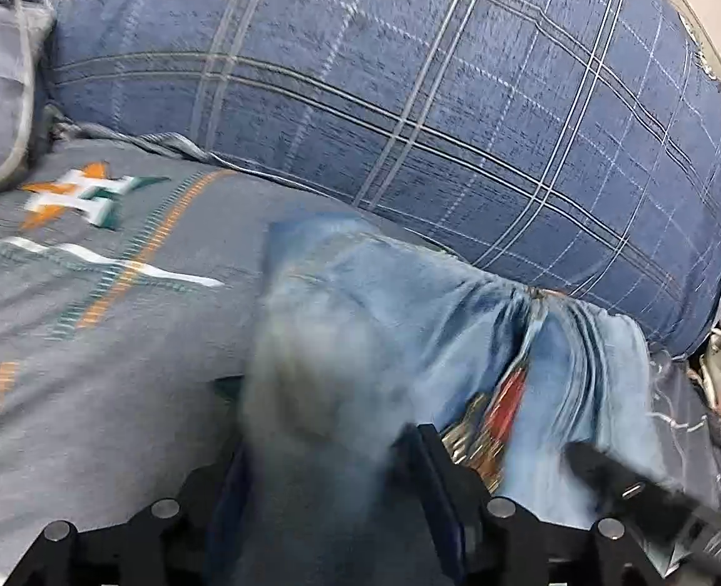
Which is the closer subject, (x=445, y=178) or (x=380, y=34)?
(x=380, y=34)

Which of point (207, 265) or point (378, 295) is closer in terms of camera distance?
point (378, 295)

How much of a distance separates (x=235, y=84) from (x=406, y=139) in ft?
0.465

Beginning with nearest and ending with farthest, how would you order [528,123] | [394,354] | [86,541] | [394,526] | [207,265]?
[86,541], [394,526], [394,354], [207,265], [528,123]

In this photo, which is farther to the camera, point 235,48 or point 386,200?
point 386,200

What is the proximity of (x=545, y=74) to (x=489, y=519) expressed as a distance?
0.357 meters

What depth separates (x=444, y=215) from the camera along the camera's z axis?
0.355 metres

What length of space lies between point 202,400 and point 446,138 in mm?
272

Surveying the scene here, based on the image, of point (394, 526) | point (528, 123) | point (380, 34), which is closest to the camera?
point (394, 526)

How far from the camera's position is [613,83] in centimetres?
29.2

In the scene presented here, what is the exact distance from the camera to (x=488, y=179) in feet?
1.089

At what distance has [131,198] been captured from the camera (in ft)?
0.707

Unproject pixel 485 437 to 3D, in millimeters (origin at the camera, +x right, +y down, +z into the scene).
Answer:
(49, 54, 133)

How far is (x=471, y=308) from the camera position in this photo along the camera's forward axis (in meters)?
0.155

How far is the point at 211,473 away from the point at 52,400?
0.103 m

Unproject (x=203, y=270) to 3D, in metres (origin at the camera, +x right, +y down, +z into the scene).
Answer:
(-0.087, -0.014, 0.203)

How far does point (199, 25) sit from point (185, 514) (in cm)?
29.3

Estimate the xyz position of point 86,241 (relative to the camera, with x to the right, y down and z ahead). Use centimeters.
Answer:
(-15.4, -3.3, 17.8)

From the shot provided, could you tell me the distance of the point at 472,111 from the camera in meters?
0.293

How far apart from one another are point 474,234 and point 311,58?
226 mm

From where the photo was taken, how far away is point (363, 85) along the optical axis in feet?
0.873

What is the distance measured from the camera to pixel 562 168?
0.336 m

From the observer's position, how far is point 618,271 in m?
0.424
